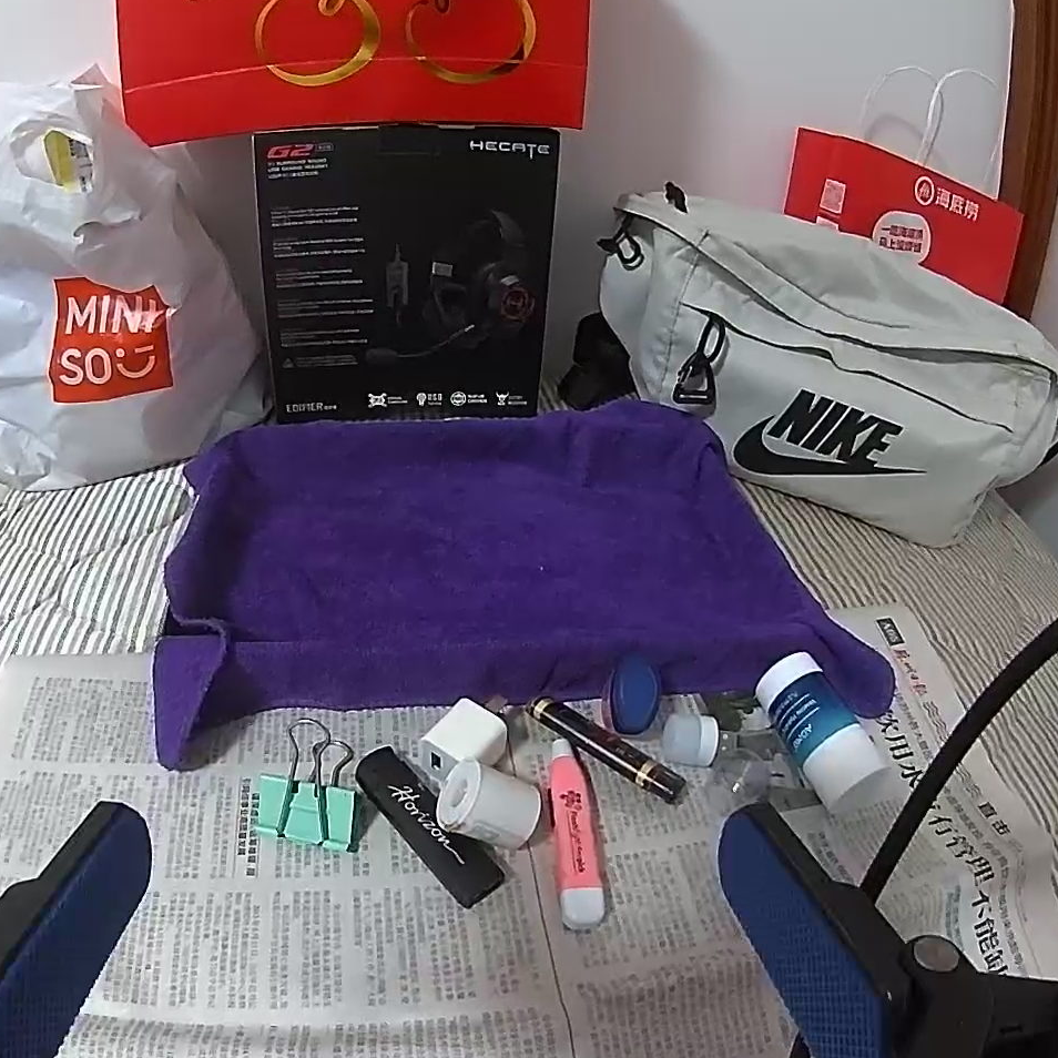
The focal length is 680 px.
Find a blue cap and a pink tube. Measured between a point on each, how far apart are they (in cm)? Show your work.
Blue cap: at (634, 695), depth ~ 28.6 cm
Pink tube: at (577, 847), depth ~ 25.8 cm
Gap across the image ~ 6.5 cm
Depth gap = 28.6 - 25.8 = 2.8 cm
Distance = sqrt(gap across the image**2 + depth gap**2) = sqrt(6.5**2 + 2.8**2) = 7.1 cm
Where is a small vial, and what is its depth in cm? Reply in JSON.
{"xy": [688, 736], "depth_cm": 28.7}
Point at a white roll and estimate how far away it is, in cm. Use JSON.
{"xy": [490, 802], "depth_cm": 25.2}
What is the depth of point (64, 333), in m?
0.376
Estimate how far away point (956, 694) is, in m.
0.318
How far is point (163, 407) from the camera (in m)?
0.430
